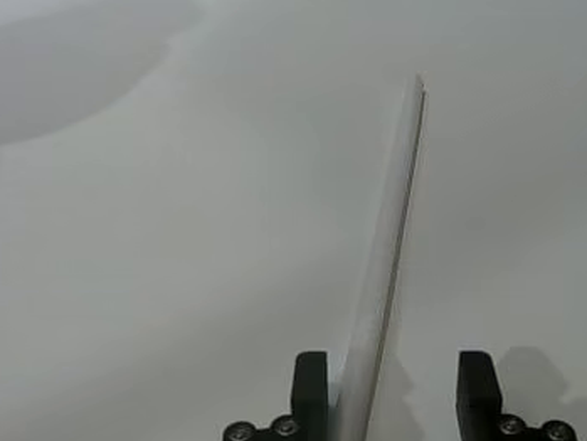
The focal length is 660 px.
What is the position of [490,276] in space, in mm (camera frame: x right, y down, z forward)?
(63, 18, 208)

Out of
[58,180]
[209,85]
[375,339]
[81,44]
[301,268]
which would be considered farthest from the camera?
[81,44]

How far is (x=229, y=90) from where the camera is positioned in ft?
0.93

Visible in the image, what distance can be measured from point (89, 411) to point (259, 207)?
0.09m

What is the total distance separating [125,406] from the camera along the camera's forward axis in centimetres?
18.5

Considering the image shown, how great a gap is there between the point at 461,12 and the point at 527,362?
0.20 meters

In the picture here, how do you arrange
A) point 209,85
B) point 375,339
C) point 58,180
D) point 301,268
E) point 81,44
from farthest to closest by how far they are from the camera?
point 81,44 > point 209,85 > point 58,180 > point 301,268 > point 375,339

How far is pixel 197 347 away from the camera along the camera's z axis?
0.20m

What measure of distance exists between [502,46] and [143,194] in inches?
6.87

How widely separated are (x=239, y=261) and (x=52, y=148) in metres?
0.10

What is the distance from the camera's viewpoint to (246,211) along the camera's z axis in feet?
0.77

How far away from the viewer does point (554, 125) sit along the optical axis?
0.26 meters

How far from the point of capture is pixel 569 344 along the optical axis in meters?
0.19

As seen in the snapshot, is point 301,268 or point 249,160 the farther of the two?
point 249,160

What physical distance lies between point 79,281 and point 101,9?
175 mm

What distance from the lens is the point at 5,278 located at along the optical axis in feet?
0.72

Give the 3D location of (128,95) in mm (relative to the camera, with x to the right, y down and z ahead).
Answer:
(-68, -52, 284)

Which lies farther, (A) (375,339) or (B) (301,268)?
(B) (301,268)

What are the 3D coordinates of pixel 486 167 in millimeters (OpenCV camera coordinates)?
(73, -20, 244)

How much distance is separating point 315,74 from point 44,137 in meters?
0.11

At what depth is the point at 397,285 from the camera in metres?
0.21

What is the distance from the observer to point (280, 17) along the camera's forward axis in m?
0.32

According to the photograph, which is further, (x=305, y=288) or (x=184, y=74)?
(x=184, y=74)
